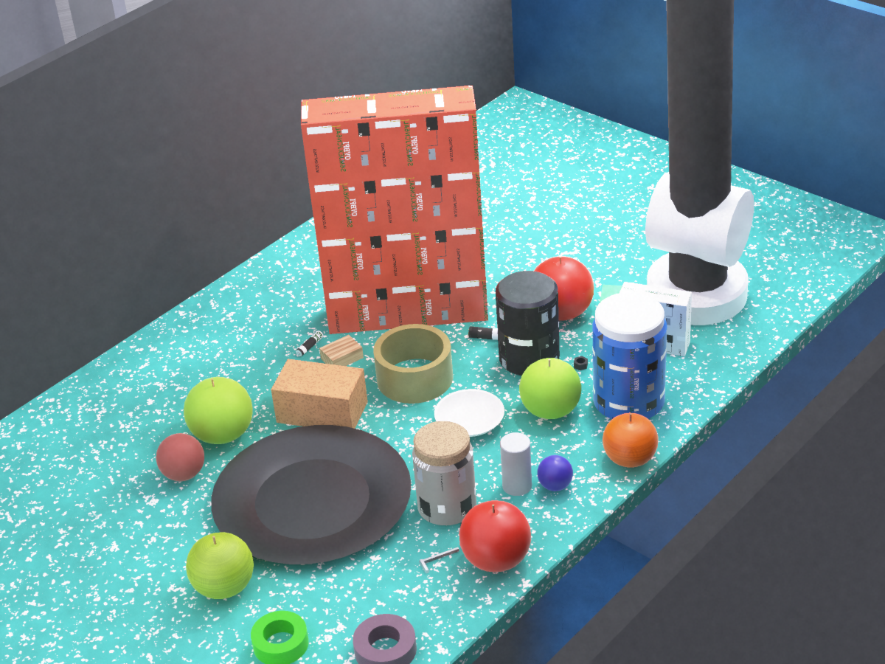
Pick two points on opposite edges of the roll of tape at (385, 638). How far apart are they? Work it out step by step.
Physical span ≈ 6.3 cm
Edge pixels: (352, 638), (415, 638)
Span in pixels = 415 − 352 = 63 px
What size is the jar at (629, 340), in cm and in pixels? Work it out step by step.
Physical span ≈ 13.8 cm
Edge pixels: (629, 292), (629, 412)
Span in pixels = 412 − 292 = 120 px
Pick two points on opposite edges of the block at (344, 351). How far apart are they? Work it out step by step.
Physical span ≈ 4.9 cm
Edge pixels: (323, 361), (359, 344)
Span in pixels = √((359 − 323)² + (361 − 344)²) = 40 px
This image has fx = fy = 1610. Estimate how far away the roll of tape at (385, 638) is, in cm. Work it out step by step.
Distance = focal length × physical span ÷ span in pixels = 1610 × 6.3 ÷ 63 = 161.0 cm
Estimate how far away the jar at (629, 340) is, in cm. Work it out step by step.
Distance = focal length × physical span ÷ span in pixels = 1610 × 13.8 ÷ 120 = 185.2 cm
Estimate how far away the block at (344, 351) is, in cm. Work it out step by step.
Distance = focal length × physical span ÷ span in pixels = 1610 × 4.9 ÷ 40 = 197.2 cm
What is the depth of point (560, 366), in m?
1.856
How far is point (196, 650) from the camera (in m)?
1.638
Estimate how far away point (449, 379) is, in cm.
193.5
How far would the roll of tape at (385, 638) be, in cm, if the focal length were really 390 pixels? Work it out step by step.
Distance = focal length × physical span ÷ span in pixels = 390 × 6.3 ÷ 63 = 39.0 cm
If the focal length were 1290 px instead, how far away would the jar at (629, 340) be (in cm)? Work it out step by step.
Distance = focal length × physical span ÷ span in pixels = 1290 × 13.8 ÷ 120 = 148.3 cm
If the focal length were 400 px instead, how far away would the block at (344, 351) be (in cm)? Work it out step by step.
Distance = focal length × physical span ÷ span in pixels = 400 × 4.9 ÷ 40 = 49.0 cm
